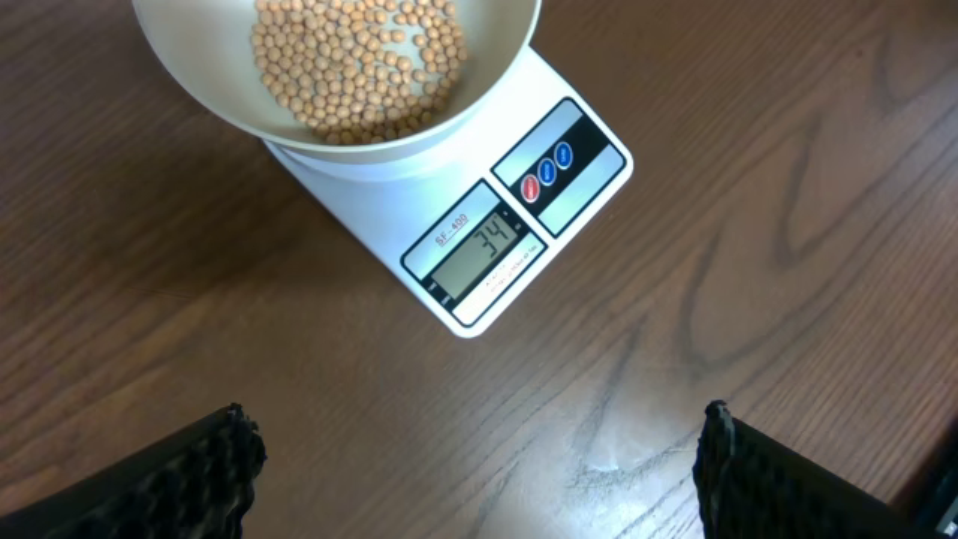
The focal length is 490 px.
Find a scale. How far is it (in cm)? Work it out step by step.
Pixel: (467, 211)
Edge pixels: (365, 246), (546, 63)
Apparent size = sqrt((546 - 365)^2 + (246 - 63)^2) = 257 px
Actual size ≈ 15.2 cm
Depth = focal length * actual size / apparent size = 490 * 15.2 / 257 = 29.0 cm
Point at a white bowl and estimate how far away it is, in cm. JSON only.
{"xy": [198, 30], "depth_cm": 22.0}
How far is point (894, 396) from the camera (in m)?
0.308
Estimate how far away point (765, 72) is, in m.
0.329
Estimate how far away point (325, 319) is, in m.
0.278
